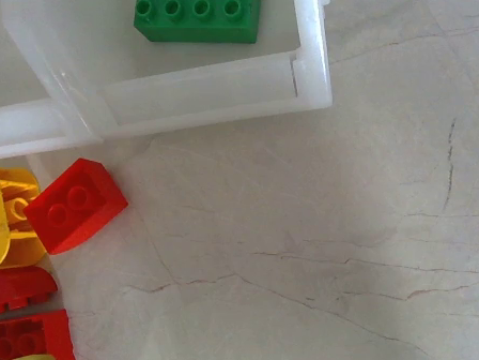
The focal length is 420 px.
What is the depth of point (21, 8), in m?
0.172
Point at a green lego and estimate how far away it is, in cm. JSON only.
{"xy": [185, 4], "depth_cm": 21.7}
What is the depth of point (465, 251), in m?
0.203
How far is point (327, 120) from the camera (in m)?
0.220
